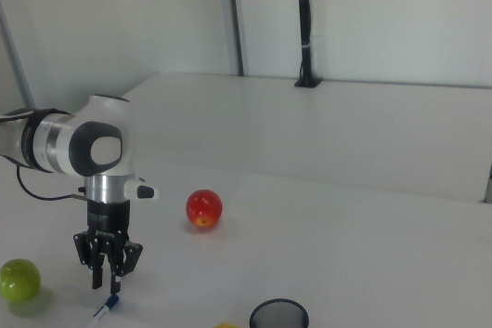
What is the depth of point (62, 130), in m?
0.872
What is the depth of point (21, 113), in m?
0.923
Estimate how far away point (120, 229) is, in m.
1.005
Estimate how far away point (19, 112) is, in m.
0.927
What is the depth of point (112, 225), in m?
0.994
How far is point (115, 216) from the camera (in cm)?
99.2
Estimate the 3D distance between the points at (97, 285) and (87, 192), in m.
0.191
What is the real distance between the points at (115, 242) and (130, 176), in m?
0.125
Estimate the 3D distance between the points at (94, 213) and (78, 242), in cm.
9.2
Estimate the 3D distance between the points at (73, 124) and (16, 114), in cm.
11.9
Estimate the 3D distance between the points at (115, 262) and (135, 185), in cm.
14.8
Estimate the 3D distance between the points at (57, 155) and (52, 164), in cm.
2.6
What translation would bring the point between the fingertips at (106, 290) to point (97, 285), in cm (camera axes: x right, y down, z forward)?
-1.8, -0.8, 0.2
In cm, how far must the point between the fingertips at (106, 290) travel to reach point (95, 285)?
2.2
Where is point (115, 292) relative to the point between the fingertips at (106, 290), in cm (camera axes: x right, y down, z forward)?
2.0, 0.1, -1.5
